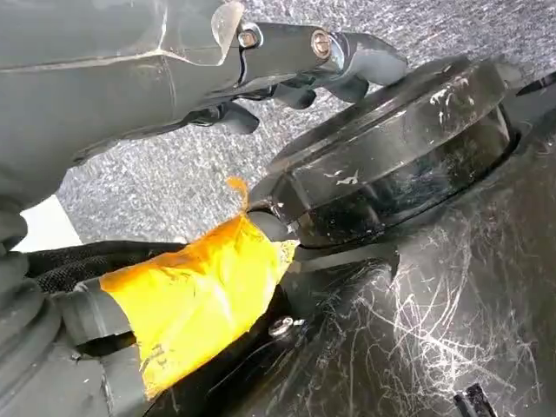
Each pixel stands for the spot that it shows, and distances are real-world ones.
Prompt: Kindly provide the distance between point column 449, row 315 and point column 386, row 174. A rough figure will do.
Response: around 5 centimeters

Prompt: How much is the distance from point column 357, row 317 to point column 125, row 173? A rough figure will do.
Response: around 90 centimeters

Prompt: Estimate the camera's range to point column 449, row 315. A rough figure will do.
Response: around 11 centimeters

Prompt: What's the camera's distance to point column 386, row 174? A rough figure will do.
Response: around 11 centimeters

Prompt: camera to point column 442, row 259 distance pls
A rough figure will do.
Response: around 10 centimeters

